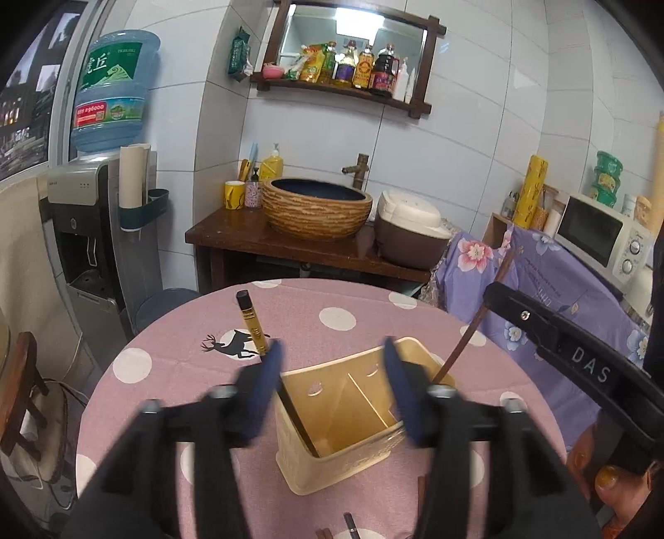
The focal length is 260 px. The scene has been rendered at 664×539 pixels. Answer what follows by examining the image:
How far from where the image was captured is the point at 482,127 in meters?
0.91

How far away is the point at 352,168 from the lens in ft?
3.06

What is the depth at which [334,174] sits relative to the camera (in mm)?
1057

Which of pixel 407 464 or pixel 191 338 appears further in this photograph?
pixel 191 338

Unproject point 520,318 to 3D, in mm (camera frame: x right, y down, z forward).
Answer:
(106, 23, 114)

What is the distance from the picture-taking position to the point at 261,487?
0.20 meters

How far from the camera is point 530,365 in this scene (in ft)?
2.16

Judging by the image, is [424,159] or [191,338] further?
[424,159]

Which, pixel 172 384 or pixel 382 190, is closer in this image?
pixel 172 384

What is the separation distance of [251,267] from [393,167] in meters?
0.75

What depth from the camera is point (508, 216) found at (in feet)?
3.42

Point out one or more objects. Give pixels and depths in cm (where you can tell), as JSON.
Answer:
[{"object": "dark brown wooden chopstick", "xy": [468, 335]}, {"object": "cream plastic utensil holder", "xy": [345, 418], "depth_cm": 21.9}, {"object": "gold-and-black chopstick", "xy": [253, 322], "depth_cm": 13.9}, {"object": "round worktop", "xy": [174, 374], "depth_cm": 29.4}]

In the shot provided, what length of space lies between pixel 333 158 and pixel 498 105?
0.90 metres

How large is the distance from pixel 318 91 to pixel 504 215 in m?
1.09

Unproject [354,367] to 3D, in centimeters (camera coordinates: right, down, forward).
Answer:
(1.9, 7.6, 20.7)

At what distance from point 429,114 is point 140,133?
1.14 metres

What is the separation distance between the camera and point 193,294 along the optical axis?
0.84m

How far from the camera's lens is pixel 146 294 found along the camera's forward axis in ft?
2.46
